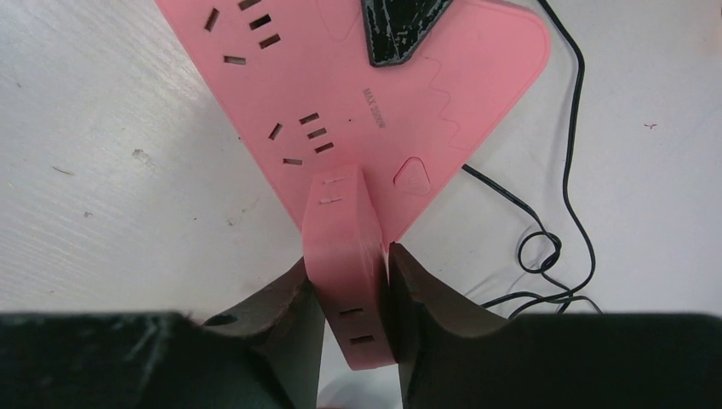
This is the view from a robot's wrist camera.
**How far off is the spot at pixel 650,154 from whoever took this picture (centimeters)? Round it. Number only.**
25

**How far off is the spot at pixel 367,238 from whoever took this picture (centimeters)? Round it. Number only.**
12

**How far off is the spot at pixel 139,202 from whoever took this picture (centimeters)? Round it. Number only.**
16

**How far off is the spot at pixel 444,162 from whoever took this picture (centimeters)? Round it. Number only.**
14

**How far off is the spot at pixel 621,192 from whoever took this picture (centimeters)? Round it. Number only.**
26

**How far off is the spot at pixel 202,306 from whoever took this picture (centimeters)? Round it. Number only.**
19

